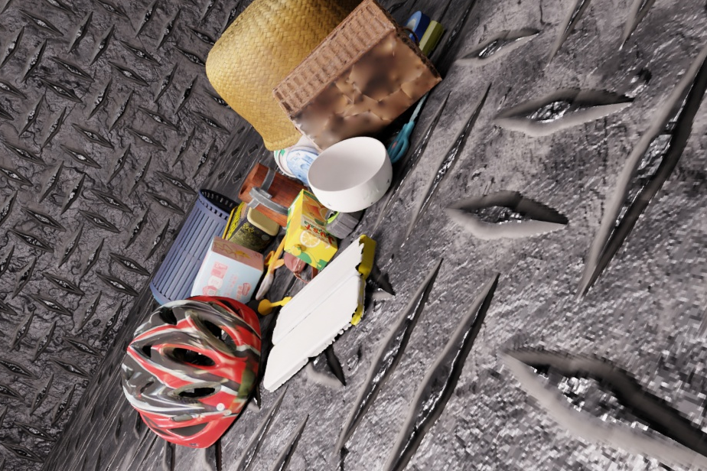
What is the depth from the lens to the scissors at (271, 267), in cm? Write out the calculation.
Edge pixels: (283, 245), (255, 295)
Real size across the line of sight ≈ 9.4 cm
Size in pixels = sqrt((283 - 255)^2 + (295 - 245)^2) = 57 px
Focal length ≈ 700 px
Distance from the camera = focal length * real size / size in pixels = 700 * 9.4 / 57 = 115.4 cm
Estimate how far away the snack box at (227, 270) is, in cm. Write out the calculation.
Edge pixels: (218, 237), (195, 296)
Real size across the line of sight ≈ 10.8 cm
Size in pixels = sqrt((218 - 195)^2 + (296 - 237)^2) = 63 px
Distance from the camera = focal length * real size / size in pixels = 700 * 10.8 / 63 = 120.0 cm
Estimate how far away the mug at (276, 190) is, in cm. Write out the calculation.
Edge pixels: (246, 176), (291, 204)
Real size across the line of sight ≈ 8.5 cm
Size in pixels = sqrt((291 - 246)^2 + (204 - 176)^2) = 53 px
Distance from the camera = focal length * real size / size in pixels = 700 * 8.5 / 53 = 112.3 cm
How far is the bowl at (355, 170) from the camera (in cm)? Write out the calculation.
Edge pixels: (307, 175), (392, 174)
Real size across the line of sight ≈ 10.5 cm
Size in pixels = sqrt((392 - 307)^2 + (175 - 174)^2) = 85 px
Distance from the camera = focal length * real size / size in pixels = 700 * 10.5 / 85 = 86.5 cm
